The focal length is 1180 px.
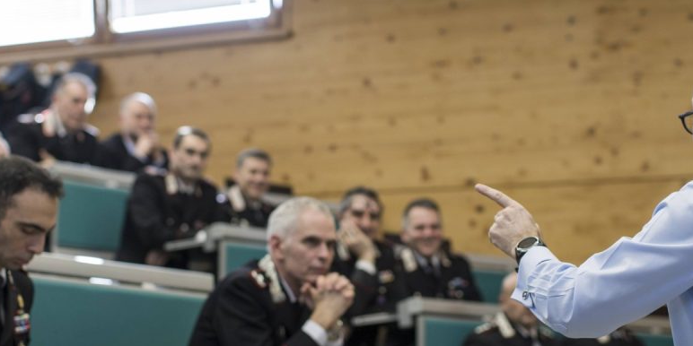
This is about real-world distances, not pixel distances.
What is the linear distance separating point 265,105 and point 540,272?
5.99 metres

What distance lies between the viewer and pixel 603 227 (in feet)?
22.1

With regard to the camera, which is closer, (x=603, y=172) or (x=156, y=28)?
(x=603, y=172)

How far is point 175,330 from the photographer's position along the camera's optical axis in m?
3.74

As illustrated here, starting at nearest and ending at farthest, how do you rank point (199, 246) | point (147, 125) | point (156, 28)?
point (199, 246), point (147, 125), point (156, 28)

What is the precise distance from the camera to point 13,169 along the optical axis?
2.76 meters

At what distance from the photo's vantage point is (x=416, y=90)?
7.38 meters

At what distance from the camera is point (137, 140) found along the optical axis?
6.82 meters

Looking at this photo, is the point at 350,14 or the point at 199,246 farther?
the point at 350,14

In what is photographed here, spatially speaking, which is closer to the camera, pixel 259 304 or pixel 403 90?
pixel 259 304

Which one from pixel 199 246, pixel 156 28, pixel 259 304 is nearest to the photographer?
pixel 259 304

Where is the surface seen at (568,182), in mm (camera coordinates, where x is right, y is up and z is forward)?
(1295, -55, 6888)

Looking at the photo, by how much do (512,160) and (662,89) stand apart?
958 mm

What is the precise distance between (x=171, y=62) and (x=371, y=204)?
9.26 feet

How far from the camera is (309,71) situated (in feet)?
25.2

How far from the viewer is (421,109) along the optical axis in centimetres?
735

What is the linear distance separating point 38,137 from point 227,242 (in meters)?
1.91

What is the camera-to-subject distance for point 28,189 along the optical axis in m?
2.75

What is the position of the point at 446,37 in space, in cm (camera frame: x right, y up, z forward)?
(62, 85, 735)

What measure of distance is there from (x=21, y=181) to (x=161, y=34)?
5.51m

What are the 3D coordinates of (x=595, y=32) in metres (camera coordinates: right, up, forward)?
(1.47, 0.83, 6.96)

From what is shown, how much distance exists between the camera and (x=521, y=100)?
23.3 ft

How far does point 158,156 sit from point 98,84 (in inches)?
62.0
